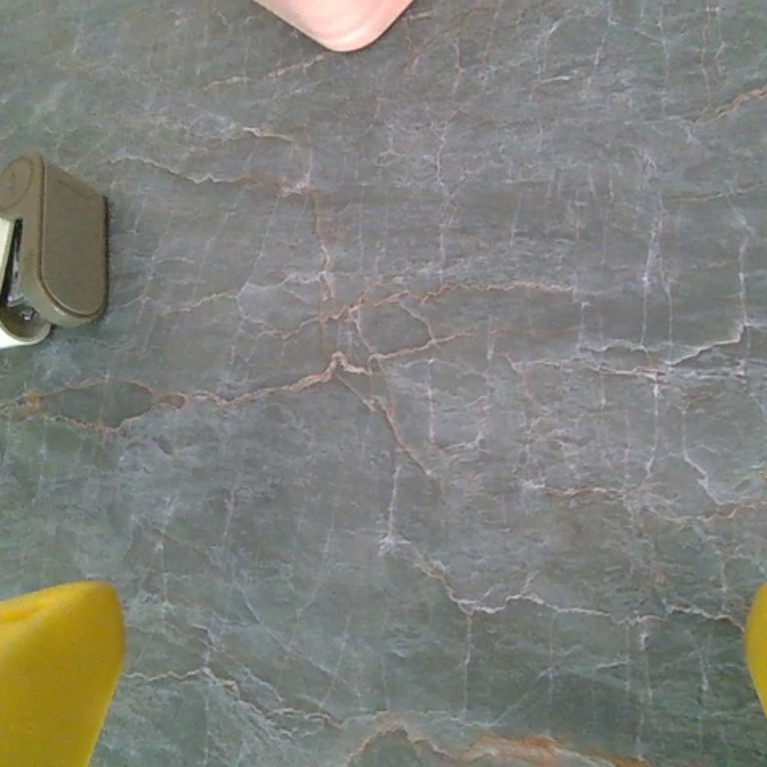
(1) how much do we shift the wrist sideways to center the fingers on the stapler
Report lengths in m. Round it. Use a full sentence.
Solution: Relative to the jaws, the side-to-side position of the stapler is 0.13 m to the left.
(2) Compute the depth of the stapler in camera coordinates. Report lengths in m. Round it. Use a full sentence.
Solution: The depth of the stapler is 0.20 m.
